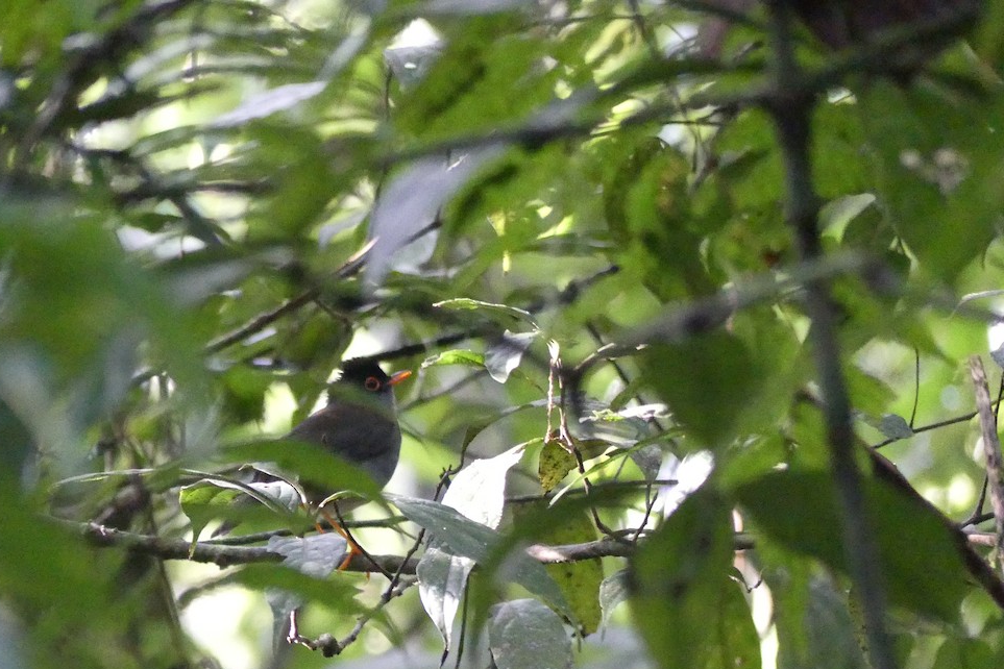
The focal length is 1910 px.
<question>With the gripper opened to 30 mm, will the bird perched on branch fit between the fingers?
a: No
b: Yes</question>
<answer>a: No</answer>
